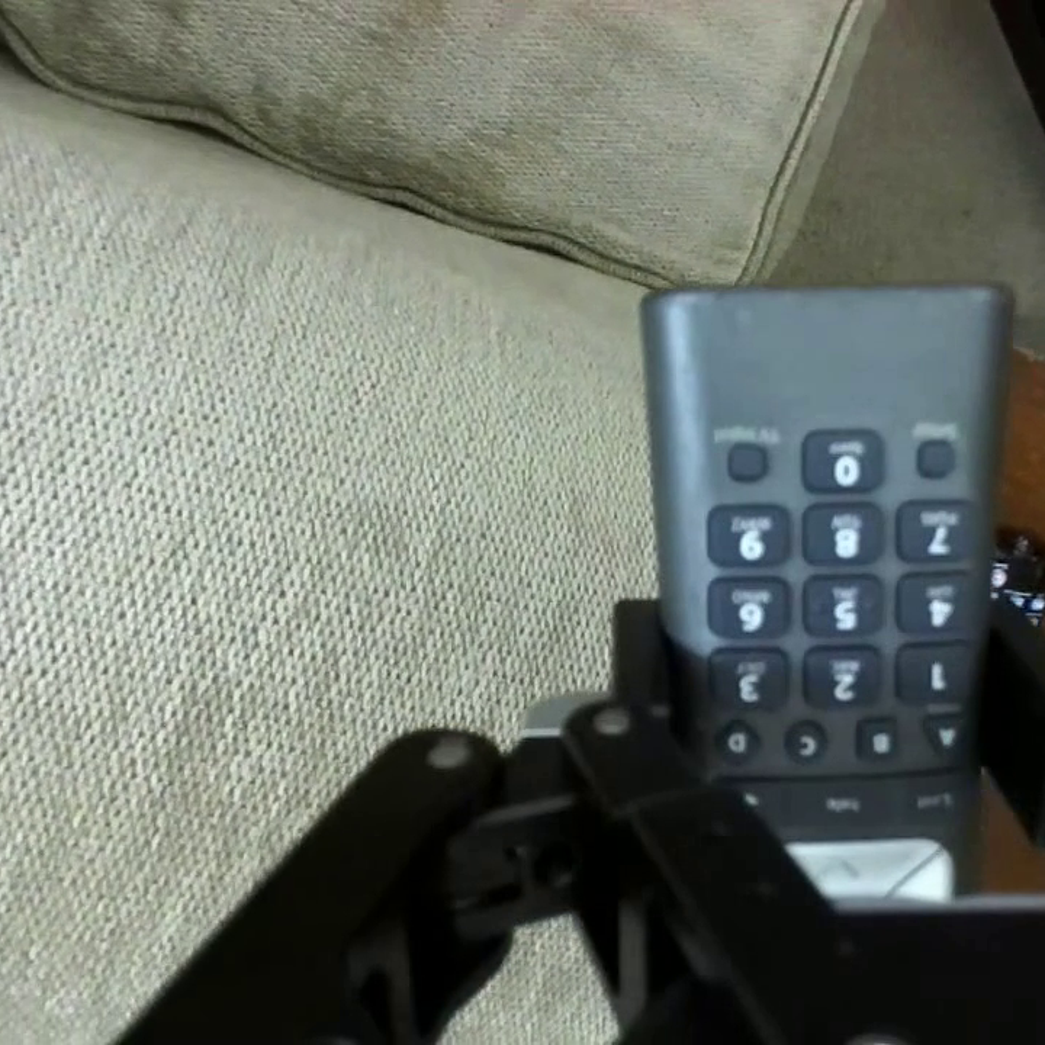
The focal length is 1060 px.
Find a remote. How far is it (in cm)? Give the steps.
Pixel: (828, 389)
Edge pixels: (660, 596), (988, 592)
Apparent span = sqrt((988 - 660)^2 + (596 - 592)^2) = 328 px
True span: about 4.6 cm
Distance from the camera = focal length * true span / apparent span = 1060 * 4.6 / 328 = 14.9 cm
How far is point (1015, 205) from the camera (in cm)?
106.3
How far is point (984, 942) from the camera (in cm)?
9.2
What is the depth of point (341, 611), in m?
0.288
